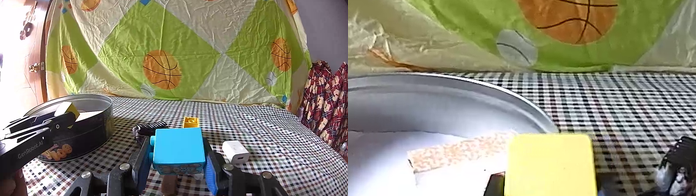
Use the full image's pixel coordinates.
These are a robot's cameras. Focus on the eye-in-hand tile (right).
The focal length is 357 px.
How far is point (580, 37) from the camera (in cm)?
52.3
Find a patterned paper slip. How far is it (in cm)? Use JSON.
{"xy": [458, 154], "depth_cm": 22.1}
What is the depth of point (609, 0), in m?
0.506
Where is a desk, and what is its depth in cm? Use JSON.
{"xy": [677, 104], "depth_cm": 44.9}
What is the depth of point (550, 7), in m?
0.496
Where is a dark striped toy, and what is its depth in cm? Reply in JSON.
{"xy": [680, 177], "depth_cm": 21.2}
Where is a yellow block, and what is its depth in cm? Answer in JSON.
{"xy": [552, 183], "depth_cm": 10.9}
